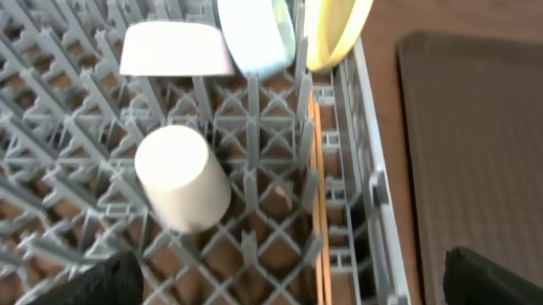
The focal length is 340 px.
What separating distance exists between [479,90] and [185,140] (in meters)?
0.397

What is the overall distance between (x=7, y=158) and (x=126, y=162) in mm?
129

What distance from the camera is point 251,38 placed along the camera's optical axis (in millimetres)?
339

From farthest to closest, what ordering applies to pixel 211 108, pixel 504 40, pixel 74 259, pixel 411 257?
pixel 504 40 > pixel 211 108 > pixel 411 257 > pixel 74 259

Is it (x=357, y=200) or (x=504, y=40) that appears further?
(x=504, y=40)

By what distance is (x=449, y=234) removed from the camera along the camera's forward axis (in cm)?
35.0

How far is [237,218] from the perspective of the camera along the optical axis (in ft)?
1.140

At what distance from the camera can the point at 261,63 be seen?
352mm

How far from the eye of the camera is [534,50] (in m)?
0.477

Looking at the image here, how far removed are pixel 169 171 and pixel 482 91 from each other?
41.8 centimetres

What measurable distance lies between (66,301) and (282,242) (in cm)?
28.6

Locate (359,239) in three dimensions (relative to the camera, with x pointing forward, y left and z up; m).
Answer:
(0.325, -0.085, -0.084)

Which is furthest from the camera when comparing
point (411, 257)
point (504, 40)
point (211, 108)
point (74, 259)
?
point (504, 40)

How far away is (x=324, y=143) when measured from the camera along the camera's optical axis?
39.2 cm

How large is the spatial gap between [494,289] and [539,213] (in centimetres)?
38.5

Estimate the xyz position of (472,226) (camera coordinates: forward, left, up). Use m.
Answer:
(0.354, -0.216, -0.080)

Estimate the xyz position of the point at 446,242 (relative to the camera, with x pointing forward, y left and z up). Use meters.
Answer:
(0.346, -0.182, -0.094)

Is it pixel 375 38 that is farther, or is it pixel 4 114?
pixel 375 38

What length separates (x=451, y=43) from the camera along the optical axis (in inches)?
18.93

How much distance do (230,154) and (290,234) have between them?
0.110 meters

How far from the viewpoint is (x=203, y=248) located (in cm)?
33.8

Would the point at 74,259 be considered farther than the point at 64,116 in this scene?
No

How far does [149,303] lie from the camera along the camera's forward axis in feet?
1.029
